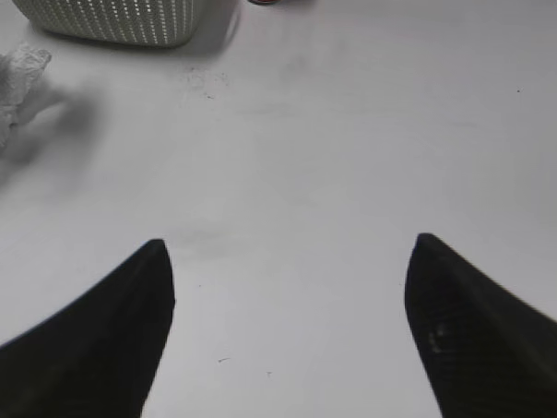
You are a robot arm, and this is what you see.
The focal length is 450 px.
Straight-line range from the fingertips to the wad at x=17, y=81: 15.1 in.
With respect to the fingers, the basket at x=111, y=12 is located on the left.
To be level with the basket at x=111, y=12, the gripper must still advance 14.3 in.
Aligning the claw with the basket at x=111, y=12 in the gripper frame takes 6.5 in to the left and 1.5 in up.
